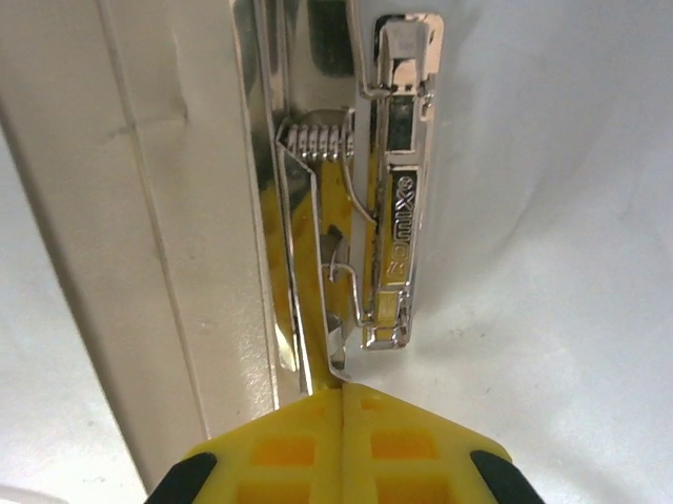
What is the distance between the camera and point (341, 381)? Estimated at 9.6 cm.
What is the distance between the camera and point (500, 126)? Estimated at 7.3 cm.
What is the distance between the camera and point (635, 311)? Estimated at 9.7 cm.
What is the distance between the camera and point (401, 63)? Estimated at 6.6 cm.
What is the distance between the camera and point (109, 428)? Estimated at 10.5 cm.
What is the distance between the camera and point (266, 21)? Estimated at 6.4 cm.
